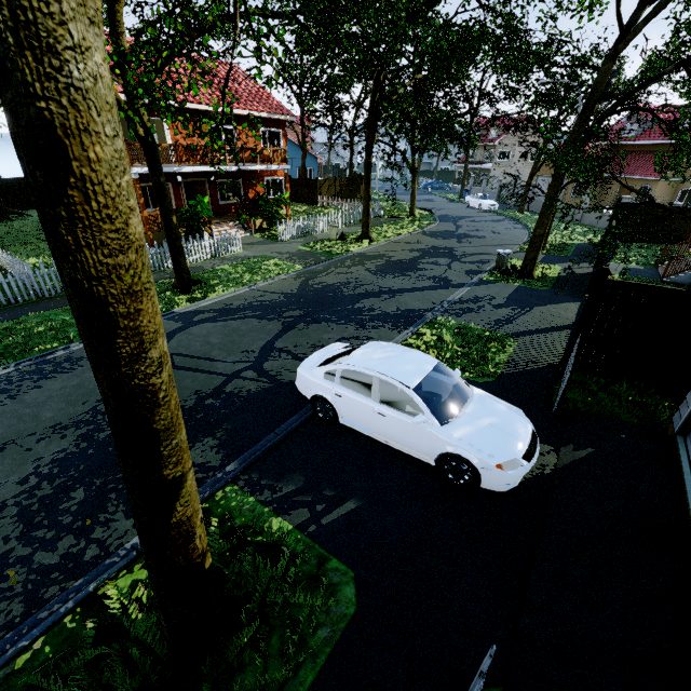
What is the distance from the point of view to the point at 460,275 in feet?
52.6

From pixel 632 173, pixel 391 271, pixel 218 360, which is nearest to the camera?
pixel 218 360

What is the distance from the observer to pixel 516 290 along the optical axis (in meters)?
14.2

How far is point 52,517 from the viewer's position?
5156 mm

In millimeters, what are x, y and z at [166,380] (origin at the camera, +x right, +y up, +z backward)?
(-1162, -228, -2246)

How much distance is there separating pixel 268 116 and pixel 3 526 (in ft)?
81.6

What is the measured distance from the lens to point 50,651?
3805 millimetres

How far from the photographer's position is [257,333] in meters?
10.5

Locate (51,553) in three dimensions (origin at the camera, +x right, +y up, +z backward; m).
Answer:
(-4.01, -2.83, -4.71)

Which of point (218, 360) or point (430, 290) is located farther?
point (430, 290)

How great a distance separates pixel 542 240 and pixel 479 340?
7763 mm

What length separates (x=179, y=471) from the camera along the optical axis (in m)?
2.56

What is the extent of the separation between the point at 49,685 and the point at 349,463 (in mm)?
4263

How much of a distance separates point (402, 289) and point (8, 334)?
12840mm

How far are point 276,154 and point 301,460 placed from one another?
21.9 m

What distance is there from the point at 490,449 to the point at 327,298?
9005 mm

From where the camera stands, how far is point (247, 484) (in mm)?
5758

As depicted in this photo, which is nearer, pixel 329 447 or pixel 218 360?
pixel 329 447

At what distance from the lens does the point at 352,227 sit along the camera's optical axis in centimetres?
2495

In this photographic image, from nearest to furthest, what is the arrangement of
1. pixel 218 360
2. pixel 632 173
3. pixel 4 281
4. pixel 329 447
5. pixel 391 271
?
pixel 329 447 < pixel 218 360 < pixel 4 281 < pixel 391 271 < pixel 632 173

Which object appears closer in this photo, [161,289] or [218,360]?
[218,360]

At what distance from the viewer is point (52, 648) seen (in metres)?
3.83

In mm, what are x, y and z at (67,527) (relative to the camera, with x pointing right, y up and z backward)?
(-4052, -2651, -5035)
